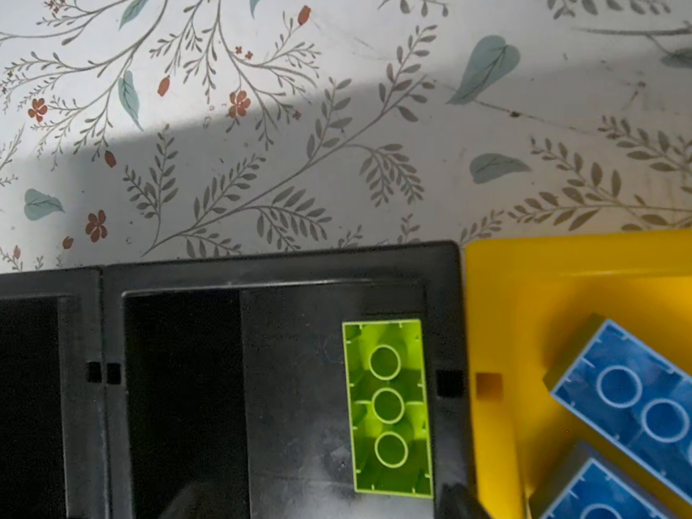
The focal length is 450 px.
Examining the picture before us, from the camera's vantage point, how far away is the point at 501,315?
0.115m

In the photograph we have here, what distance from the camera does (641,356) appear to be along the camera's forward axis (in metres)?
0.155

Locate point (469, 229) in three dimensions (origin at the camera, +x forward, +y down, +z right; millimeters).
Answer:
(194, -12, 52)

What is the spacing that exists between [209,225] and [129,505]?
0.123 meters

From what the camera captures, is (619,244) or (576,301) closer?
(619,244)

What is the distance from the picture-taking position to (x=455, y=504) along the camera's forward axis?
9.0cm

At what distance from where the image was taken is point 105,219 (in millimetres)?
250

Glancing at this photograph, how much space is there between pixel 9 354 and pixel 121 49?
16.4cm

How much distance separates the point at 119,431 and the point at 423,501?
0.126 meters

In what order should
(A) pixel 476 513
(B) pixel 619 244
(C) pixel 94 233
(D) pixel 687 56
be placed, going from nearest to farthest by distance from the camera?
1. (A) pixel 476 513
2. (B) pixel 619 244
3. (D) pixel 687 56
4. (C) pixel 94 233

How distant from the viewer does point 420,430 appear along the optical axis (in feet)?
0.585

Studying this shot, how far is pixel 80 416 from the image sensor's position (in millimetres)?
253

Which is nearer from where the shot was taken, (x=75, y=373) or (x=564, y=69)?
(x=564, y=69)

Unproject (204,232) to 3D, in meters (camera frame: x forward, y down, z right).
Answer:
(0.232, -0.013, -0.074)

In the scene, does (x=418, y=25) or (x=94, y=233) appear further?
(x=94, y=233)

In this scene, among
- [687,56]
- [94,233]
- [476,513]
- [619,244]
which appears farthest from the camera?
[94,233]

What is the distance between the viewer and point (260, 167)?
0.730 feet

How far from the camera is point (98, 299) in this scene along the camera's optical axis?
6.07 inches

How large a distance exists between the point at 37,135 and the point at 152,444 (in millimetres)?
205

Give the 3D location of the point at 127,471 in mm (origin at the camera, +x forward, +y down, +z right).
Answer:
(150, 67, -74)

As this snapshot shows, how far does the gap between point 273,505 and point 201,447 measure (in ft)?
0.176

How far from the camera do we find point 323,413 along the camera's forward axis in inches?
8.26

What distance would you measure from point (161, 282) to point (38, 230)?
173 millimetres
